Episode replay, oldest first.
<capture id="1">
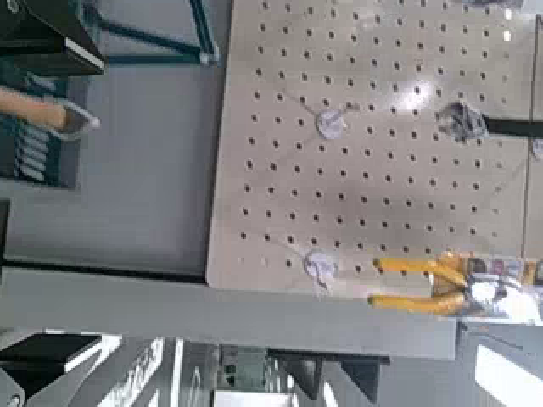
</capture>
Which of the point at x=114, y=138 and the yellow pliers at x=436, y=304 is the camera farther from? The point at x=114, y=138
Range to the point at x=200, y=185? 477mm
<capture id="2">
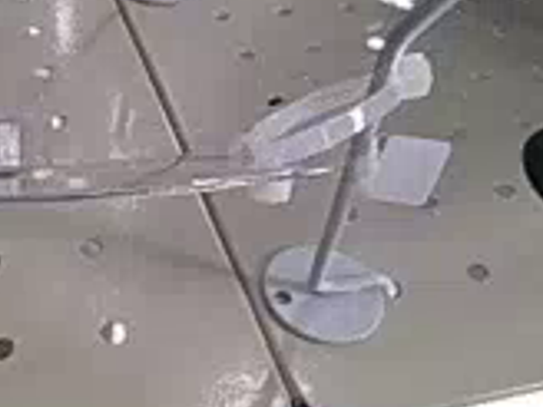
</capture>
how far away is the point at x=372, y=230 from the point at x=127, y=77 103mm
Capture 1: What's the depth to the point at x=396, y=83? 464mm
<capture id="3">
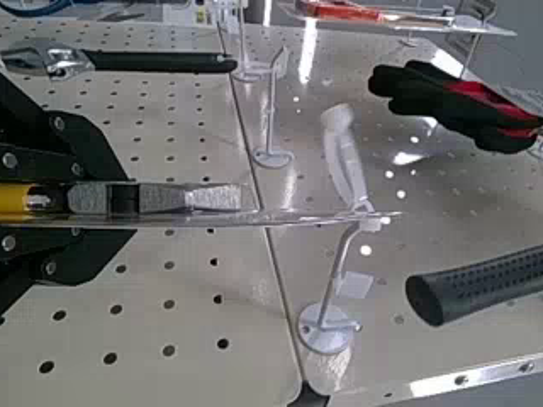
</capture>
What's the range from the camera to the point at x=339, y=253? 165mm
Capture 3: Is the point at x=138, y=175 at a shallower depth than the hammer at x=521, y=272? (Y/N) N
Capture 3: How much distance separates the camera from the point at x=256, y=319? 217mm
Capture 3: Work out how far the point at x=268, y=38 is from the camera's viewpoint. 570mm
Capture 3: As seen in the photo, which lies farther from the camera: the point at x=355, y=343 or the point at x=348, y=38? The point at x=348, y=38
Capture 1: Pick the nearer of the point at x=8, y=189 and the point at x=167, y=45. The point at x=8, y=189
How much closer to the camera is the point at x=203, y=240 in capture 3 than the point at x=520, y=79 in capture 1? 214mm
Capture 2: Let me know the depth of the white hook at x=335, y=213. 179mm
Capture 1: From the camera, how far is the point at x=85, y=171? 475mm
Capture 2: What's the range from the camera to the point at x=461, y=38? 326mm
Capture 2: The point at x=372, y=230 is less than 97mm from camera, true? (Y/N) N
